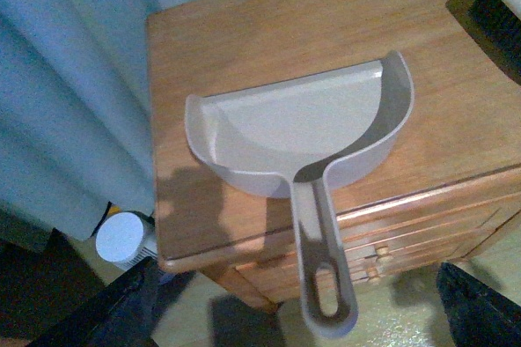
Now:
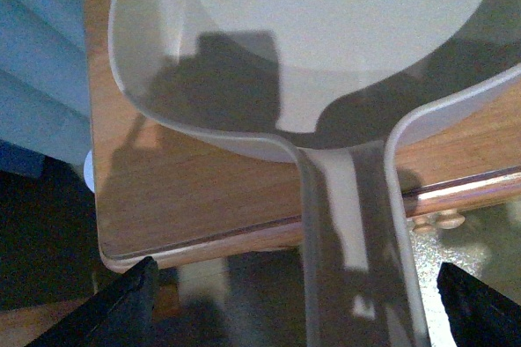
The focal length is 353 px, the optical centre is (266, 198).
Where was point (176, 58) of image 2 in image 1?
[212, 145]
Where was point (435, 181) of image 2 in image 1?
[356, 206]
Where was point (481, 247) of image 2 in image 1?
[427, 306]
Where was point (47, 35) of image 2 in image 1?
[94, 134]
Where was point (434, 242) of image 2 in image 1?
[390, 302]
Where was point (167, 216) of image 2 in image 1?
[204, 232]
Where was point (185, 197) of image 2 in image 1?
[215, 221]
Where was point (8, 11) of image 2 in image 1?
[73, 118]
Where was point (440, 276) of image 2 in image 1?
on the gripper
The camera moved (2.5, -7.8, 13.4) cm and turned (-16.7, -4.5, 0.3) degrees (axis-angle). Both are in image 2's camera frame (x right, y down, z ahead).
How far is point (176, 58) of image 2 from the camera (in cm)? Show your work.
In image 1: (212, 145)
Lens distortion: small
Corrected for the turn = (212, 145) rotated by (16.7, 4.5, -0.3) degrees = (236, 33)
Shift in x = 236 - 176 = 60 px
Pixels from centre = 236 - 266 = -30 px
Depth = (focal length * move right - pixels from centre * move ahead) / shift = (353 * 2.5 - (-30) * 13.4) / 60 = (882.5 - (-402)) / 60 = 1284.5 / 60 = 21.4 cm
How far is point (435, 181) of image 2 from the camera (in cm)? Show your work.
In image 1: (356, 206)
Lens distortion: small
Corrected for the turn = (356, 206) rotated by (16.7, 4.5, -0.3) degrees = (390, 99)
Shift in y = 99 - 181 = -82 px
Pixels from centre = 99 - 198 = -99 px
Depth = (focal length * move down - pixels from centre * move ahead) / shift = (353 * (-7.8) - (-99) * 13.4) / (-82) = (-2753.4 - (-1326.6)) / (-82) = -1426.8 / (-82) = 17.4 cm
